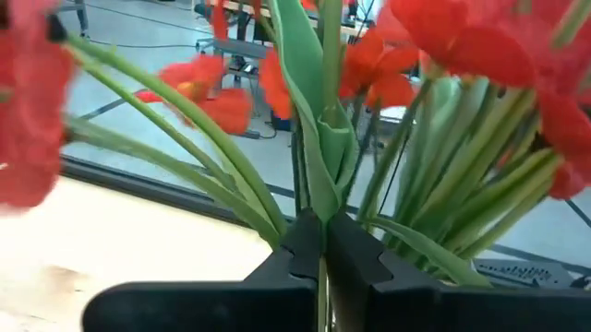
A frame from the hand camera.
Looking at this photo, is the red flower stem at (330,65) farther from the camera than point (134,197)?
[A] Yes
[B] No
B
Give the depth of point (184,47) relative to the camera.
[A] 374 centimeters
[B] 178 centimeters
A
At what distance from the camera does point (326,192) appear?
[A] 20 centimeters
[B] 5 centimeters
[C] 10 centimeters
C
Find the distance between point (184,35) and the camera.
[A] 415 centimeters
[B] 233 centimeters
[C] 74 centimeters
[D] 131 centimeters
A
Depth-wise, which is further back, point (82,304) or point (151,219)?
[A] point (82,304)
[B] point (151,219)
B
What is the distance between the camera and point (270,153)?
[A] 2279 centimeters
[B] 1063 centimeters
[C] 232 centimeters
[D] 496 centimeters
C
